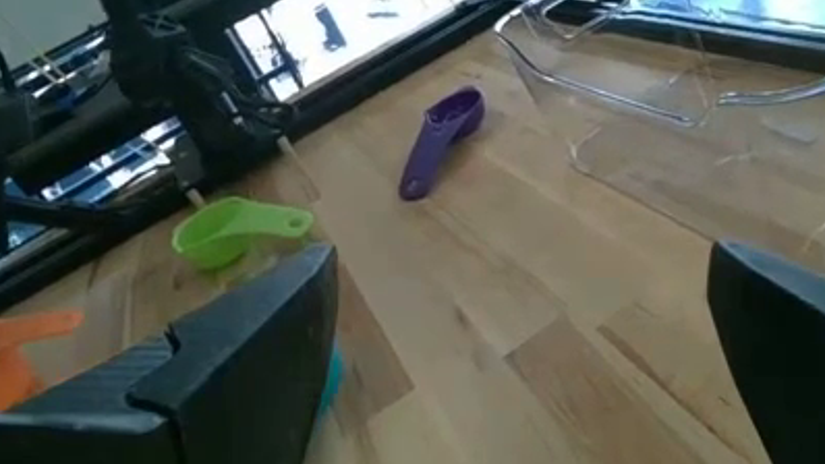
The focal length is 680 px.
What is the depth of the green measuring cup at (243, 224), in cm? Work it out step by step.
Real span: about 10.2 cm
Edge pixels: (174, 251), (288, 207)
Span in pixels = sqrt((288 - 174)^2 + (251 - 207)^2) = 122 px
Distance from the camera = focal length * real span / span in pixels = 680 * 10.2 / 122 = 56.9 cm
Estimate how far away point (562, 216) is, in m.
0.42
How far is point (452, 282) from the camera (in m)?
0.41
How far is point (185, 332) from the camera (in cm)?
7.3
